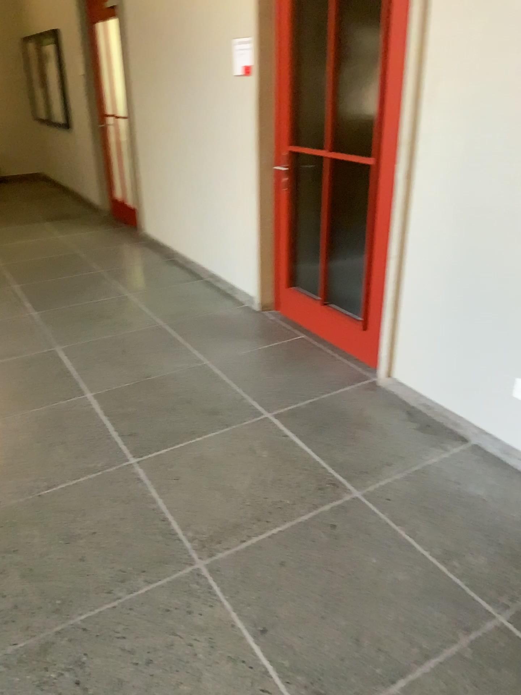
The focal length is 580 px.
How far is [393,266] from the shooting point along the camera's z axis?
2.80m

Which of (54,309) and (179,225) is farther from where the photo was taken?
(179,225)

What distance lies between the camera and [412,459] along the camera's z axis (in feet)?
8.16

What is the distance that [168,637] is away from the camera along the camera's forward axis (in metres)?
1.71

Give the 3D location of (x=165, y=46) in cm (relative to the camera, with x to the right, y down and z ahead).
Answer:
(-72, -224, 440)

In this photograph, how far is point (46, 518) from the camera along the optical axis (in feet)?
7.15

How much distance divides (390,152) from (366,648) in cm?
204

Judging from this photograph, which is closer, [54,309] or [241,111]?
[241,111]

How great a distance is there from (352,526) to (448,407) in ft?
2.86

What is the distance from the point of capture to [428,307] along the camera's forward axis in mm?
2678

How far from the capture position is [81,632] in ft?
5.69

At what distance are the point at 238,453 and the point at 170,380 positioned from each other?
0.78 m

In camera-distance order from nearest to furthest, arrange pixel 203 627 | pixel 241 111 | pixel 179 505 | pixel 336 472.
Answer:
1. pixel 203 627
2. pixel 179 505
3. pixel 336 472
4. pixel 241 111

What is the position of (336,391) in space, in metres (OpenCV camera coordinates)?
(0.40, 0.27, 3.02)

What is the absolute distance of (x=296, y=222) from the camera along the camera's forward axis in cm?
356

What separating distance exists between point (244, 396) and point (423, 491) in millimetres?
1052

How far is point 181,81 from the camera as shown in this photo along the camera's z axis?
14.1ft

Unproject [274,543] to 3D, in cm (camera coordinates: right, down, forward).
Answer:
(5, 72, 206)

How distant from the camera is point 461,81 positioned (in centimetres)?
225

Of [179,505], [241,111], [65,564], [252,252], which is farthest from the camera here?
[252,252]

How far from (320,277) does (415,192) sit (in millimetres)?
954

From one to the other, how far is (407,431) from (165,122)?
11.0ft

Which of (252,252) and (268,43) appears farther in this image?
(252,252)
